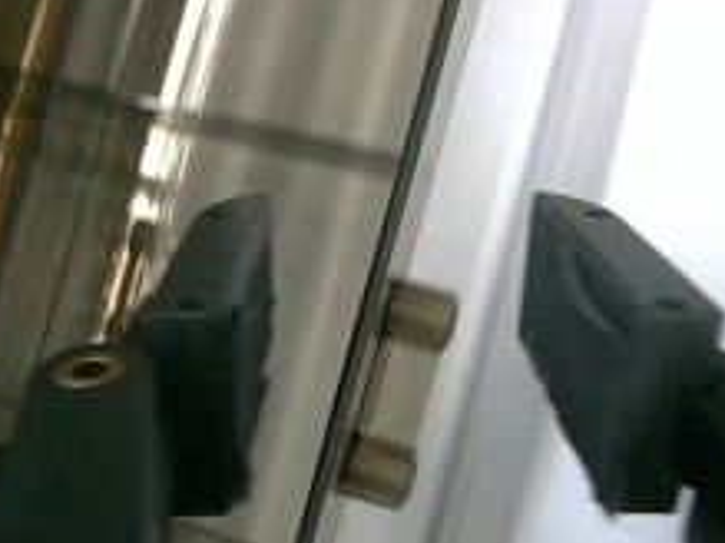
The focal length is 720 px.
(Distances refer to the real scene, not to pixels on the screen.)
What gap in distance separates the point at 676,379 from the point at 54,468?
0.202 ft

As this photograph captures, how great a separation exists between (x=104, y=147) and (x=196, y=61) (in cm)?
3.9

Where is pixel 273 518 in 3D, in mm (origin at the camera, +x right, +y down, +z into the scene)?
(-21, 57, 164)

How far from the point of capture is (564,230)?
95 mm

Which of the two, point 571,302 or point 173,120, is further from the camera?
point 173,120

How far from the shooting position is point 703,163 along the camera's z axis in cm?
15.0

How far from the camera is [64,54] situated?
0.455 feet

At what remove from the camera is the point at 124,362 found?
7.6 cm

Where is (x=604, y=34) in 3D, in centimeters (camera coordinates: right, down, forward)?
(5.3, -5.2, 15.8)

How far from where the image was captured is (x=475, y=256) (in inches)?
6.28

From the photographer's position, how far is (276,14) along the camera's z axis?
0.582 feet

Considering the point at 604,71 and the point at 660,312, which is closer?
the point at 660,312

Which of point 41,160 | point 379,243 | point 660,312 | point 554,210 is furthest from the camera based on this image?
point 379,243

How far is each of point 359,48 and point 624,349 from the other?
0.116 m

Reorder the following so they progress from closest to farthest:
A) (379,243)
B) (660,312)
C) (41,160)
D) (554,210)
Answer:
(660,312)
(554,210)
(41,160)
(379,243)

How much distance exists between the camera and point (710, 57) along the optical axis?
15.2 centimetres

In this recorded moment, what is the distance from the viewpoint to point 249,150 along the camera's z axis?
0.175 meters

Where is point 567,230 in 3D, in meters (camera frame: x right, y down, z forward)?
(0.027, -0.005, 0.095)

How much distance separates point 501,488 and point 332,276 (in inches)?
2.35

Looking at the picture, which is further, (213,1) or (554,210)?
(213,1)

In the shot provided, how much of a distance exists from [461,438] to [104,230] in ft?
0.300

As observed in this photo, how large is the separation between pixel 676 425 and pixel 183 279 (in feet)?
0.191

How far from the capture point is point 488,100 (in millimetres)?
163
